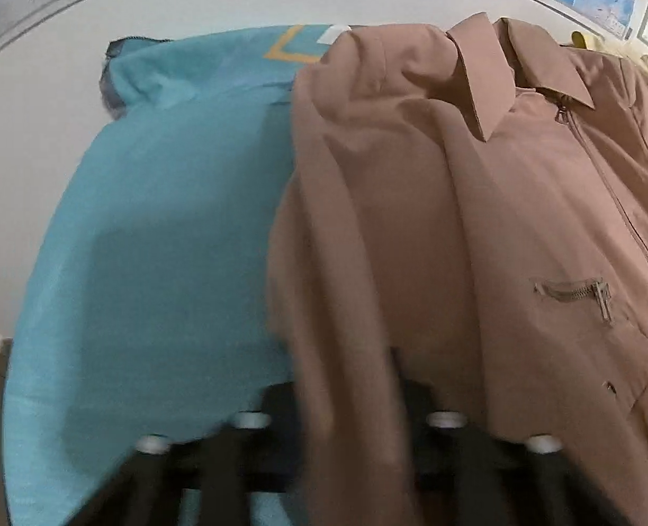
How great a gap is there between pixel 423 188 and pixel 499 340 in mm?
87

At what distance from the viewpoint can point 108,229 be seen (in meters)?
0.180

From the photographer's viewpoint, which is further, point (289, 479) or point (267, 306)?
point (267, 306)

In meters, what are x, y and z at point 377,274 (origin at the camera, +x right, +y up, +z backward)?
(0.023, -0.005, -0.139)

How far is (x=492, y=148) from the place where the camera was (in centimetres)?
20.3

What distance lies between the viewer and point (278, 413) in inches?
3.26

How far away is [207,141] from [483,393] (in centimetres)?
25.2

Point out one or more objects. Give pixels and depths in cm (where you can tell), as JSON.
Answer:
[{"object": "teal bed sheet", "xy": [160, 242], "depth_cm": 17.4}, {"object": "dusty-pink zip jacket", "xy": [531, 210]}]

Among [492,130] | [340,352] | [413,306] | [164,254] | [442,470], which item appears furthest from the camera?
[492,130]

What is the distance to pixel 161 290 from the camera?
15.3 centimetres

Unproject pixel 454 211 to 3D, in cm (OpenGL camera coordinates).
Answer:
(6.4, 2.6, -15.2)

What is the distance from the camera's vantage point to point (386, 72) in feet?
0.686

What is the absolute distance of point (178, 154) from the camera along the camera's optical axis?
22.9 centimetres

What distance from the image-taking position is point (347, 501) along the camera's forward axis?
0.081m

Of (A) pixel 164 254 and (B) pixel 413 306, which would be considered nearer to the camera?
(B) pixel 413 306

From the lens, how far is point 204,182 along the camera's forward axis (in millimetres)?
207

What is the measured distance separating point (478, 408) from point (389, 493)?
5.7 cm

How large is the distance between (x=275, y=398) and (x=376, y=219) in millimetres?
98
